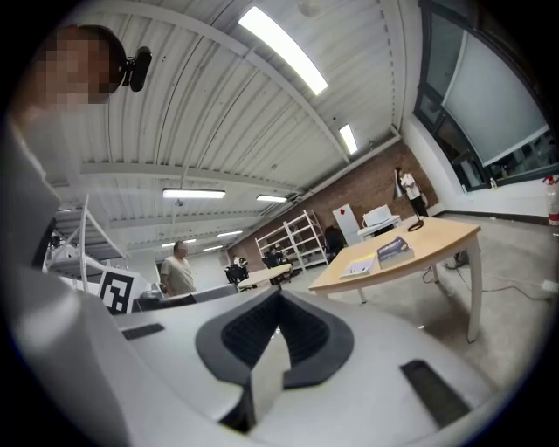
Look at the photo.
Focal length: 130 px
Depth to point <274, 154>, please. 2.57 m.
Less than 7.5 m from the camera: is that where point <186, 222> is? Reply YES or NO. YES.
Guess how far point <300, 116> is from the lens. 1.83 m.
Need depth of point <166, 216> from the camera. 2.94 m.
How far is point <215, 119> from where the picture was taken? 1.40 m.
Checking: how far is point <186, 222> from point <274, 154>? 3.11 m.
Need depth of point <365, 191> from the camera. 3.66 m.
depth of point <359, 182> 3.76 m.
